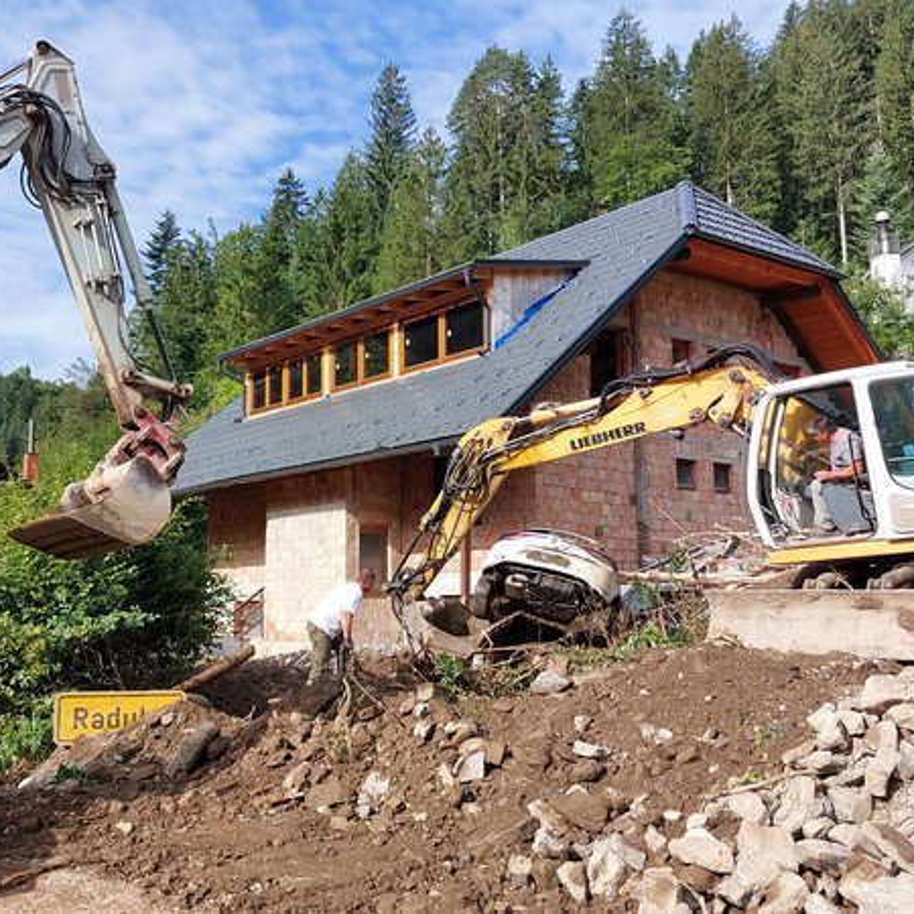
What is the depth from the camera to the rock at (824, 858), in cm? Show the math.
Edges: (796, 853), (853, 855)
Real size parallel to the image plane ~ 31.1 cm
Apparent size = sqrt((853 - 796)**2 + (855 - 853)**2) = 57 px
Focal length ~ 1120 px
Distance = focal length * real size / apparent size = 1120 * 31.1 / 57 = 611.1 cm
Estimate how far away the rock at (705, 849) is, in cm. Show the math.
Edges: (668, 844), (735, 863)
Real size parallel to the image plane ~ 39.1 cm
Apparent size = sqrt((735 - 668)**2 + (863 - 844)**2) = 70 px
Distance = focal length * real size / apparent size = 1120 * 39.1 / 70 = 625.6 cm
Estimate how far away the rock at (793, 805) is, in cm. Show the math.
Edges: (795, 777), (795, 832)
Real size parallel to the image plane ~ 32.1 cm
Apparent size = 832 - 777 = 55 px
Distance = focal length * real size / apparent size = 1120 * 32.1 / 55 = 653.7 cm
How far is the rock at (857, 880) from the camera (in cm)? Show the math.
Edges: (842, 897), (878, 861)
Real size parallel to the image plane ~ 26.8 cm
Apparent size = sqrt((878 - 842)**2 + (897 - 861)**2) = 51 px
Distance = focal length * real size / apparent size = 1120 * 26.8 / 51 = 588.5 cm
